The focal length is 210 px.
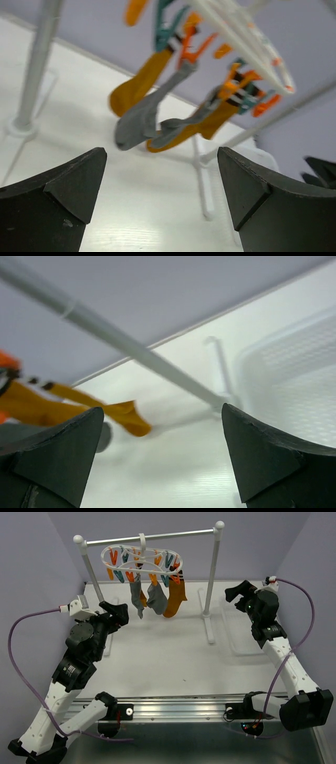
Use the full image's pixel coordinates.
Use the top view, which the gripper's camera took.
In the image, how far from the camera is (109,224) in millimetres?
454

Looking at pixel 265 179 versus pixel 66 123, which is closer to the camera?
pixel 265 179

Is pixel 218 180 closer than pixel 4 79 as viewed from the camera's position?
No

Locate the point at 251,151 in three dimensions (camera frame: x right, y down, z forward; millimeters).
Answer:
(301, 93, 738)

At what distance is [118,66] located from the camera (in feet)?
2.364

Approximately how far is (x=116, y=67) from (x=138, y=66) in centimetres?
7.6

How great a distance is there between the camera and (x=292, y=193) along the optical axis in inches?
2.57

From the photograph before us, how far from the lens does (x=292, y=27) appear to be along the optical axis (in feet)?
2.029

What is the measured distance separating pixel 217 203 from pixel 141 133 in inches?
17.39

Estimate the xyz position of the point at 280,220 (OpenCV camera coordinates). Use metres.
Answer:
(0.038, 0.032, 0.069)

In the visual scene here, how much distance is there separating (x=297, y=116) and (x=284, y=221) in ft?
3.279

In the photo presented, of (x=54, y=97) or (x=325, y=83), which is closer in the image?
(x=325, y=83)

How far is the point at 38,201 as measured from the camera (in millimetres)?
75

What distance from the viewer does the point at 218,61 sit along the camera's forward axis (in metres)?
0.715

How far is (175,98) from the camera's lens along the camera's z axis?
2.677 feet

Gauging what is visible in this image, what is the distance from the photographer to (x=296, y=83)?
799 millimetres

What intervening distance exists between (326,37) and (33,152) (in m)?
0.883

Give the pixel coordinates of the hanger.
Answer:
(247, 41)
